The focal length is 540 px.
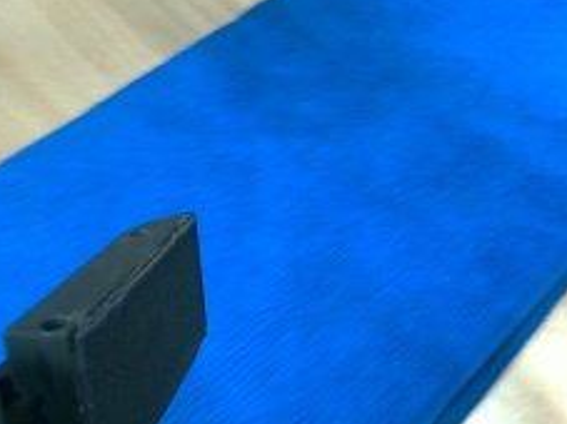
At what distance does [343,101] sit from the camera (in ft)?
0.609

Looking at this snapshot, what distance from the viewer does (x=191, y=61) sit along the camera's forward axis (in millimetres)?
207

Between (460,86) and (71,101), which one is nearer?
(460,86)

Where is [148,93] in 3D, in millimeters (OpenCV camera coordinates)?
(-46, -42, 201)

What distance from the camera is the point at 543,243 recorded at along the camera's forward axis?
0.143 meters

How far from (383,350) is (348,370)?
1.0cm

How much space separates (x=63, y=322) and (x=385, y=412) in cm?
8.6

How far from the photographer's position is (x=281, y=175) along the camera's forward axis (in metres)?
0.172

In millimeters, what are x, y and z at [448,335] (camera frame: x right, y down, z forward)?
(43, 32, 136)

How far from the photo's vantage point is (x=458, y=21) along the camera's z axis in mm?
197

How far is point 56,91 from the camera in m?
0.214

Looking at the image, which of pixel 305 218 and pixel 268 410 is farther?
pixel 305 218

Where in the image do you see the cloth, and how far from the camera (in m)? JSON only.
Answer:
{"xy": [373, 155], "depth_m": 0.171}

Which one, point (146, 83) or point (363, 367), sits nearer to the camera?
point (363, 367)

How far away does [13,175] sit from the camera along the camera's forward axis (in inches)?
7.32

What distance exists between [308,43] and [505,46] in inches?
2.87

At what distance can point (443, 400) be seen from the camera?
0.129 metres

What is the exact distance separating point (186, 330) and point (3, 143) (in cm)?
14.2
